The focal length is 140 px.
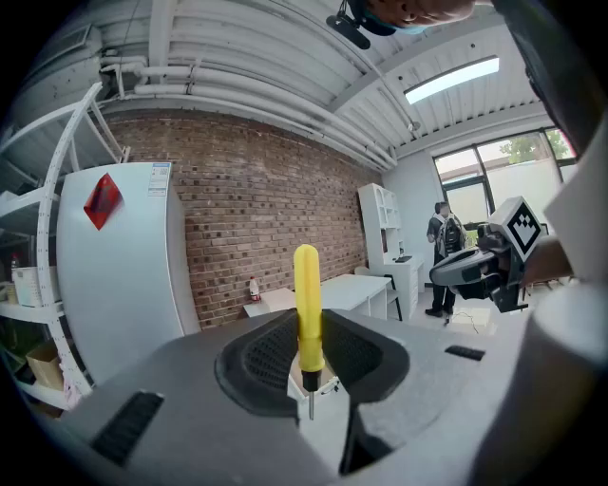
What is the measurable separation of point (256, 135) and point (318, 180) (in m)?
0.878

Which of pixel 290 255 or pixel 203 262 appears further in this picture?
pixel 290 255

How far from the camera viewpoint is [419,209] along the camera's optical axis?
7.953 feet

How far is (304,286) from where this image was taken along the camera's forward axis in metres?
0.102

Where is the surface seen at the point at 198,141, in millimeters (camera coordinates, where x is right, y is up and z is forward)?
(-933, 856, 909)

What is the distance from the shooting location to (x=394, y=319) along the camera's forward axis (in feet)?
5.513

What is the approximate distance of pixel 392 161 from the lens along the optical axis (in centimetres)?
241.0

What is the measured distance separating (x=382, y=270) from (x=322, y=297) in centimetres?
123.1

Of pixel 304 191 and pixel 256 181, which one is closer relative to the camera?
pixel 256 181

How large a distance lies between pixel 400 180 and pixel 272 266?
10.261ft

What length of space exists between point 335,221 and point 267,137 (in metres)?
1.278

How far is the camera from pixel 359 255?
6.722ft

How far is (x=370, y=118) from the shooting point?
1.736 m

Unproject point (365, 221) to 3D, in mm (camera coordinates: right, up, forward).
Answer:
(881, 296, 2062)

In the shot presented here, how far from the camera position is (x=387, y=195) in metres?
2.239

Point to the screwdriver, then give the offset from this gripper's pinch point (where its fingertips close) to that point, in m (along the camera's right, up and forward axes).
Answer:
(307, 312), offset (-0.008, 0.000, -0.011)

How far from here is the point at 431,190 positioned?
2.194 meters

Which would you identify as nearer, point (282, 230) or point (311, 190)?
point (282, 230)
